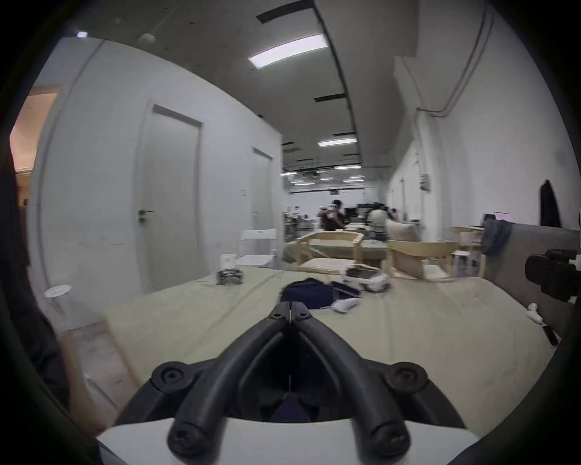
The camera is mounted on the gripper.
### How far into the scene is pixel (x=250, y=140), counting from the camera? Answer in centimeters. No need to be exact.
286 centimeters

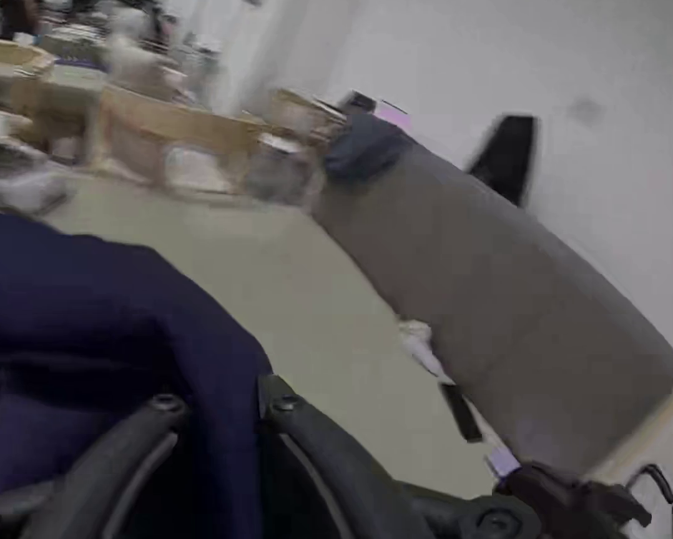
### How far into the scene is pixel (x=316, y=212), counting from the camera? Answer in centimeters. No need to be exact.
108 centimeters

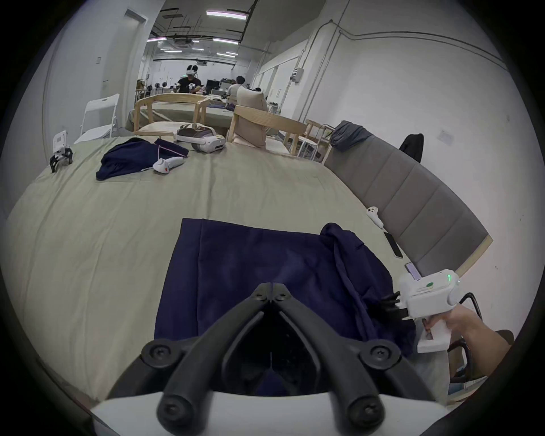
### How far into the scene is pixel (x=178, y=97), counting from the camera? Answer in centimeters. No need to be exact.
103 centimeters

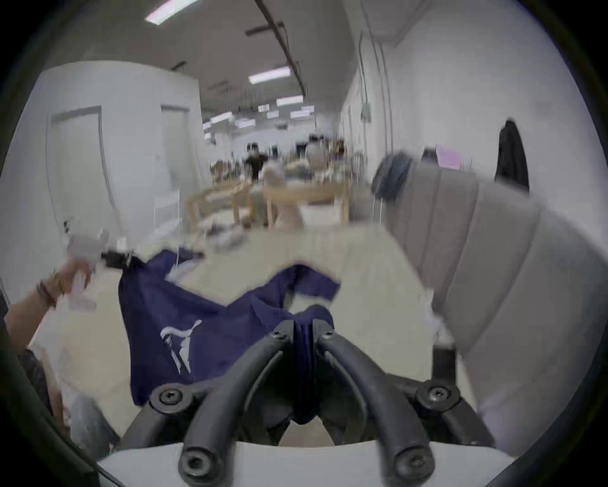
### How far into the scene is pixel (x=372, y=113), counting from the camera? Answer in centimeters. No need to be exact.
264 centimeters

